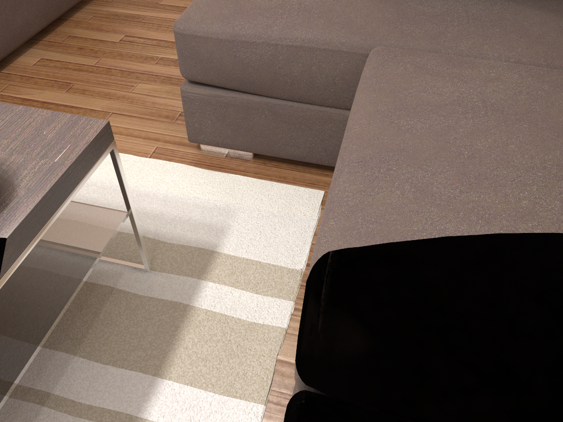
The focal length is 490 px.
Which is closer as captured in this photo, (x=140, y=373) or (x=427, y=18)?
(x=140, y=373)

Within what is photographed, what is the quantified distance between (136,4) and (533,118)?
2535 millimetres

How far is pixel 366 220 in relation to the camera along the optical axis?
0.91 m

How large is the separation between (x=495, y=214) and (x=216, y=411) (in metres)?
0.80

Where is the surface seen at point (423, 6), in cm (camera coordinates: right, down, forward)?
(45, -65, 155)

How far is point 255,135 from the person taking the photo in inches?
70.1

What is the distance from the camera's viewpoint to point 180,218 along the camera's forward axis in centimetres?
167

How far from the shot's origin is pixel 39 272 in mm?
1174

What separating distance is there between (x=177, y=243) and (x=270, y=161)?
0.52 metres

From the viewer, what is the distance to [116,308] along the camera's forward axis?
1.41 metres

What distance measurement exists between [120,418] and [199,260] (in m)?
0.51

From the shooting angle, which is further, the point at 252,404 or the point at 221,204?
the point at 221,204

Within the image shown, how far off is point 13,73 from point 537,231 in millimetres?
2383

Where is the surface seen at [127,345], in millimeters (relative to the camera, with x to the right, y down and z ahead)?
(-420, 368, 1328)

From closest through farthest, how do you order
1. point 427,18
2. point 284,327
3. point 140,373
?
point 140,373, point 284,327, point 427,18

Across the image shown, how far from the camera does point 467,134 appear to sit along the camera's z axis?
41.9 inches

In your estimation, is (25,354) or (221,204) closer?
(25,354)

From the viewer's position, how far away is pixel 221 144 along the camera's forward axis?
1853 millimetres

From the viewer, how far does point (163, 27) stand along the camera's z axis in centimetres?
271

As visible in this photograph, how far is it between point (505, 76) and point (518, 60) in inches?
5.8

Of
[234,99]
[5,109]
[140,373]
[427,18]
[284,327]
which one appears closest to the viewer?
[5,109]

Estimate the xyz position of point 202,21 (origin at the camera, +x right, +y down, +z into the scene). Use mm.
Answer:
(-251, -604, 1552)

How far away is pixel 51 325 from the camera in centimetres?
107
